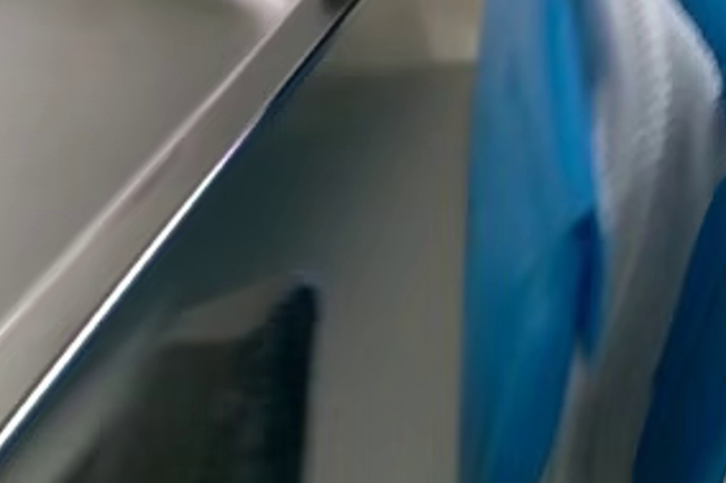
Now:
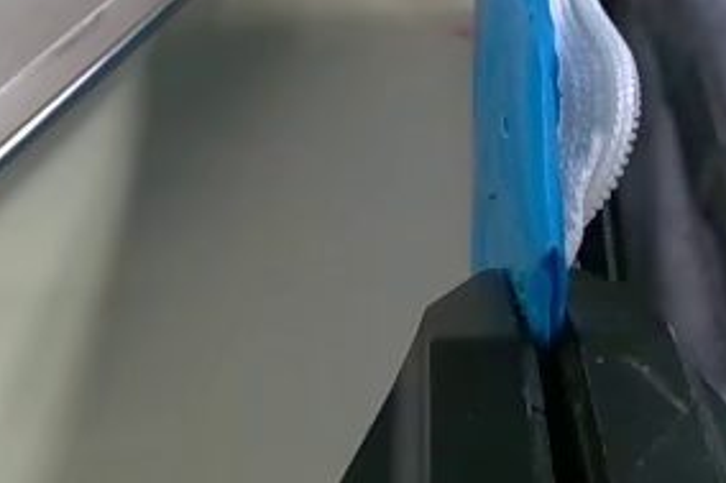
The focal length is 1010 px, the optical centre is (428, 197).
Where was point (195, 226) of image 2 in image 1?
hidden
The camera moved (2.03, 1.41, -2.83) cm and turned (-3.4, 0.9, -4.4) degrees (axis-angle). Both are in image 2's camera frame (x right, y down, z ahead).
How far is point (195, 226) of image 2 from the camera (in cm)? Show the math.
Match in image 1: hidden, so can't triangulate
Estimated depth ≈ 18.5 cm
